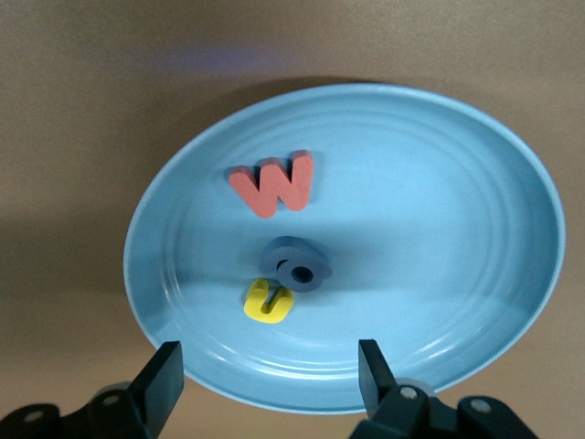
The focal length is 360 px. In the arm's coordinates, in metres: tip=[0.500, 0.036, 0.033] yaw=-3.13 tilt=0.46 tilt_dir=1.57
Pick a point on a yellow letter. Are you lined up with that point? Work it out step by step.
Yellow letter: at (265, 315)
Where the gripper would land: (273, 305)
Error right in the picture: about -0.004 m
Error up in the picture: about -0.006 m
Picture right, in the arm's axes = (cos(yaw), sin(yaw)) = (cos(-3.13), sin(-3.13)) = (-1.000, -0.012)
Picture up, in the arm's axes = (-sin(yaw), cos(yaw)) = (0.012, -1.000)
Move = error right * picture right + error up * picture up = -0.004 * (-1.000, -0.012) + (-0.006) * (0.012, -1.000) = (0.004, 0.006) m
Target = tip + move = (0.500, 0.036) + (0.004, 0.006) = (0.504, 0.042) m
Distance to move = sqrt(0.004^2 + 0.006^2) = 0.007 m
Lined up (within 0.02 m)? 0.007 < 0.02, so yes
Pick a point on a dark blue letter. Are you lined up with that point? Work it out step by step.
Dark blue letter: at (293, 265)
Where the gripper would land: (273, 305)
Error right in the picture: about 0.011 m
Error up in the picture: about 0.027 m
Picture right, in the arm's axes = (cos(yaw), sin(yaw)) = (cos(-3.13), sin(-3.13)) = (-1.000, -0.012)
Picture up, in the arm's axes = (-sin(yaw), cos(yaw)) = (0.012, -1.000)
Move = error right * picture right + error up * picture up = 0.011 * (-1.000, -0.012) + 0.027 * (0.012, -1.000) = (-0.011, -0.027) m
Target = tip + move = (0.500, 0.036) + (-0.011, -0.027) = (0.489, 0.009) m
Distance to move = sqrt((-0.011)^2 + (-0.027)^2) = 0.029 m
Lined up (within 0.02 m)? 0.029 >= 0.02, so no
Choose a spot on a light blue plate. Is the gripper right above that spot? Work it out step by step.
Light blue plate: at (458, 184)
Where the gripper would land: (273, 305)
Error right in the picture: about 0.085 m
Error up in the picture: about 0.067 m
Picture right, in the arm's axes = (cos(yaw), sin(yaw)) = (cos(-3.13), sin(-3.13)) = (-1.000, -0.012)
Picture up, in the arm's axes = (-sin(yaw), cos(yaw)) = (0.012, -1.000)
Move = error right * picture right + error up * picture up = 0.085 * (-1.000, -0.012) + 0.067 * (0.012, -1.000) = (-0.084, -0.068) m
Target = tip + move = (0.500, 0.036) + (-0.084, -0.068) = (0.416, -0.032) m
Distance to move = sqrt((-0.084)^2 + (-0.068)^2) = 0.108 m
Lined up (within 0.02 m)? 0.108 >= 0.02, so no
